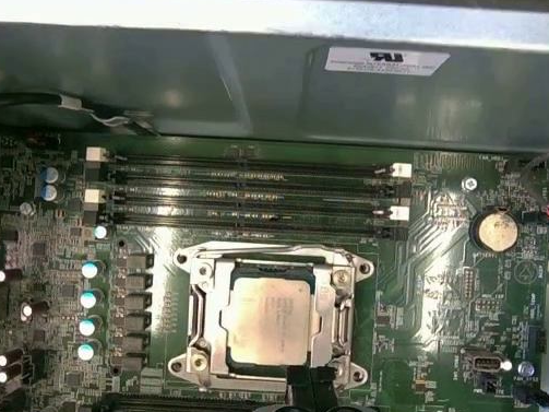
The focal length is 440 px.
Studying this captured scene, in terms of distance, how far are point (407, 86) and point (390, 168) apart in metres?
0.079

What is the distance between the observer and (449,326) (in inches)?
8.68

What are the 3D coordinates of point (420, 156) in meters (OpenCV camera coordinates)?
(0.076, -0.025, 0.223)

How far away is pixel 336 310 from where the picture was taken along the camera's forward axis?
21.5 centimetres

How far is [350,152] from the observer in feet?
0.729

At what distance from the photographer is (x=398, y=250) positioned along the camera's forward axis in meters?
0.222

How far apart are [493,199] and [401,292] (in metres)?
0.068

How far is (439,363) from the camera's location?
22.0cm

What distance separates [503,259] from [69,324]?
228 millimetres

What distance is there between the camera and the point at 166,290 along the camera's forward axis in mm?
223

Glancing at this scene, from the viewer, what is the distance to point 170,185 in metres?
0.223

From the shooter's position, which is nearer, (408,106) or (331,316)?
(408,106)

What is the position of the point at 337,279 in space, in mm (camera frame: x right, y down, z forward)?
(32, 37, 216)

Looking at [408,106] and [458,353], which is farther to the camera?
[458,353]

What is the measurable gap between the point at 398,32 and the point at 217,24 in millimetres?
32

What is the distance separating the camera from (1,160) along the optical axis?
0.227 m

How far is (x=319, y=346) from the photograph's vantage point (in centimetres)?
21.3

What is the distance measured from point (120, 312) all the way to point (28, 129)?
0.102 m

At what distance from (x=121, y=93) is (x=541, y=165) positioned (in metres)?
0.199

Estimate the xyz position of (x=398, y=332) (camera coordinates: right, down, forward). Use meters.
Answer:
(0.064, 0.066, 0.221)
